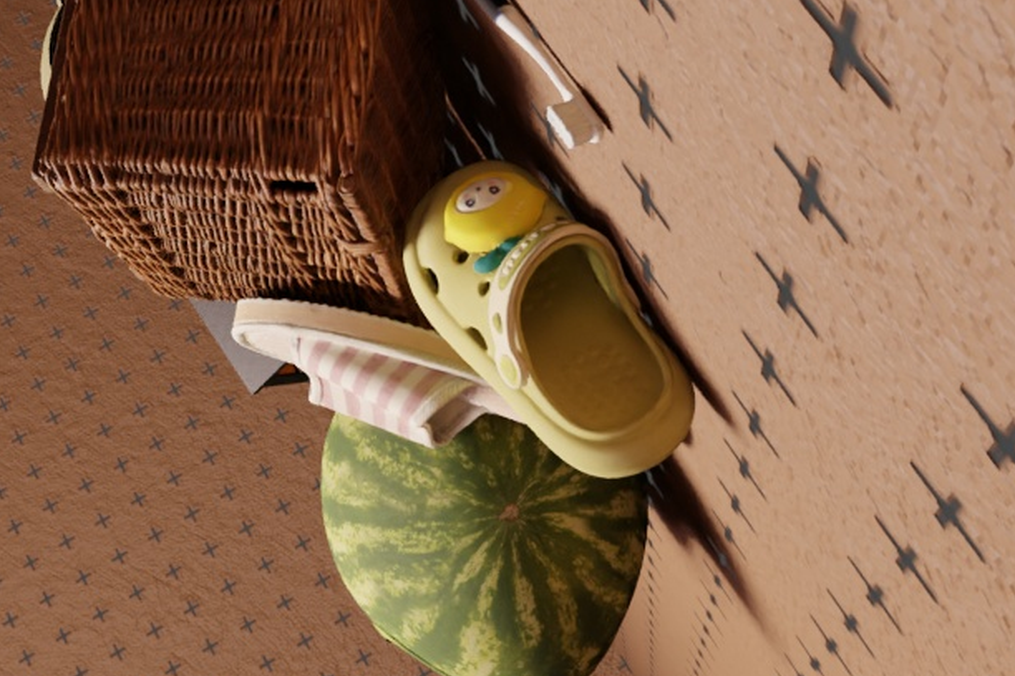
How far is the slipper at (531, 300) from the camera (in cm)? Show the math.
Edges: (428, 192), (676, 448)
Actual size across the view ≈ 17.2 cm
Size in pixels = √((676 - 428)² + (448 - 192)²) = 356 px
Focal length ≈ 1520 px
Distance from the camera = focal length · actual size / size in pixels = 1520 · 17.2 / 356 = 73.4 cm
